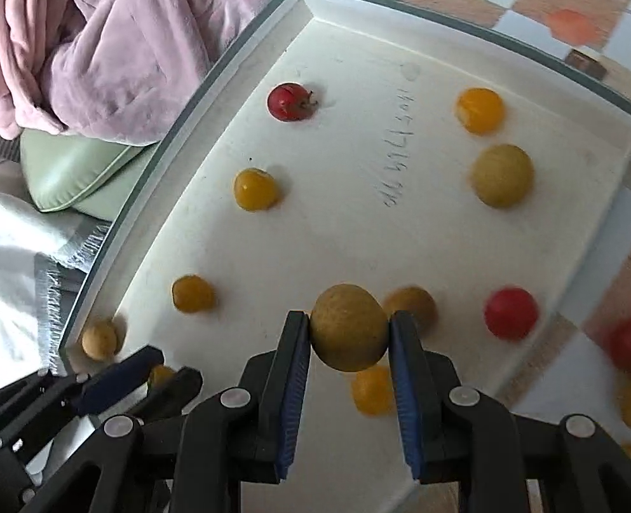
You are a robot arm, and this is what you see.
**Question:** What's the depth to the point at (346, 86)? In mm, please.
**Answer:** 200 millimeters or so.

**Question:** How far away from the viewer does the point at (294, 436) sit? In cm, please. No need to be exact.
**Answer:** It's roughly 8 centimeters from the lens.

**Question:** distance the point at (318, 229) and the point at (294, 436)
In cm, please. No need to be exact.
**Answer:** ~12 centimeters

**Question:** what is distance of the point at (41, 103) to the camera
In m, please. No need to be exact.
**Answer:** Its depth is about 0.47 meters.

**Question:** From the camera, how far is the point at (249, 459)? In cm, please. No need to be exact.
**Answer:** The depth is 7 centimeters.

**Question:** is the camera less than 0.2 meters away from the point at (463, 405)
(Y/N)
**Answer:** Y

